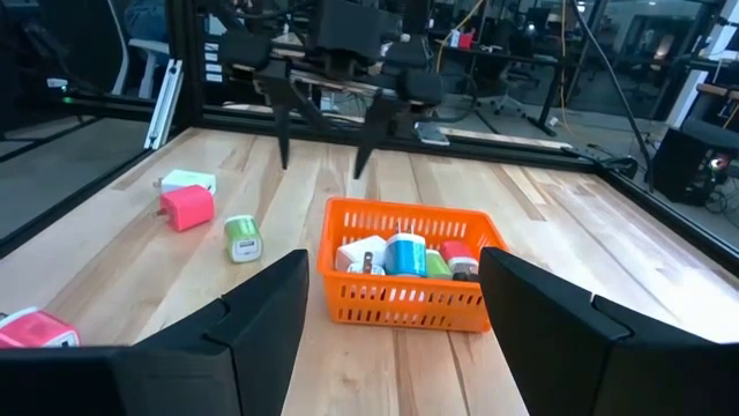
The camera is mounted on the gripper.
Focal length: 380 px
pixel (x=81, y=254) observed depth (centimeters) = 32.2
larger camera distance pixel (x=327, y=400) or pixel (x=624, y=229) = pixel (x=624, y=229)
distance from camera to pixel (x=582, y=289) (centimeters) = 7.7
distance from camera to pixel (x=464, y=67) (centimeters) = 362.7
range to pixel (x=639, y=213) (centimeters) = 55.3
pixel (x=514, y=303) observed depth (centimeters) = 8.6
